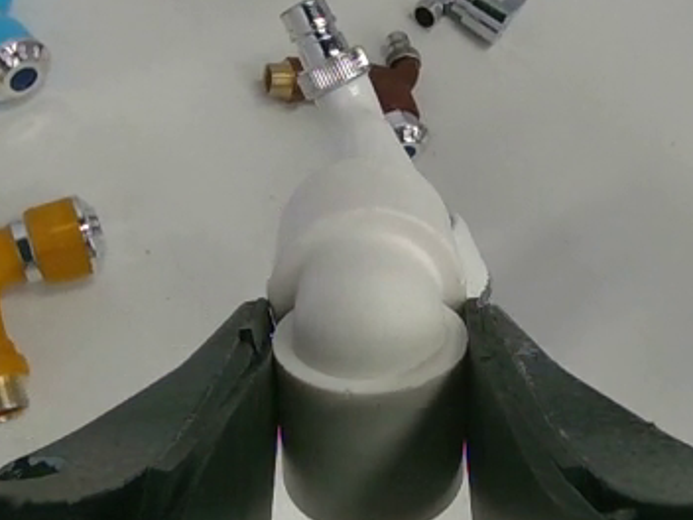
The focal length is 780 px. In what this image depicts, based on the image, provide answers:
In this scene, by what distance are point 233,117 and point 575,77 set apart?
27.5 centimetres

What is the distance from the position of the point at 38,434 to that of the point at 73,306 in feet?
0.203

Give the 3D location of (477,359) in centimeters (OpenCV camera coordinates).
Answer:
(2.0, 1.5, 11.7)

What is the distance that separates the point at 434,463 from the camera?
0.129 metres

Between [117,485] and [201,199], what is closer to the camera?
[117,485]

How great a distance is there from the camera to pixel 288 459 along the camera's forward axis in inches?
5.33

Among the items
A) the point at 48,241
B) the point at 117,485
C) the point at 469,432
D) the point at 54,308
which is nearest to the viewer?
the point at 117,485

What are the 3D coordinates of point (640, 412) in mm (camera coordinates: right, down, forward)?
(178, 92, 459)

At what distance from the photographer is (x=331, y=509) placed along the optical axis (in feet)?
0.431

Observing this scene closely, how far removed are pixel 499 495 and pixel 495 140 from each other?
43.7cm

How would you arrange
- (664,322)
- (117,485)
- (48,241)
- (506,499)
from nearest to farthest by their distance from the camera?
(117,485) < (506,499) < (48,241) < (664,322)

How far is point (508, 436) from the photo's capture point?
93 millimetres

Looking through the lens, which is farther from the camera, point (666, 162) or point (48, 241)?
point (666, 162)

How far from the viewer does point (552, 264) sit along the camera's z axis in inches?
19.16

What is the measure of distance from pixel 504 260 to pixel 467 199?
4.6 cm

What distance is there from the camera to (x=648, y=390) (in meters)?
0.468

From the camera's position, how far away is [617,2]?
636 millimetres

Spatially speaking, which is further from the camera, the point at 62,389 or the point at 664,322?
the point at 664,322

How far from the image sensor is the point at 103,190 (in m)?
0.407

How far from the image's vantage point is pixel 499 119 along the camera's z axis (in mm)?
528

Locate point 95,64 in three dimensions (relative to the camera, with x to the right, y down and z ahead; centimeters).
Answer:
(-14.2, -11.1, 44.0)

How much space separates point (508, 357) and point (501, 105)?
1.477 feet

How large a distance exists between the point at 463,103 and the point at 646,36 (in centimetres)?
21.7
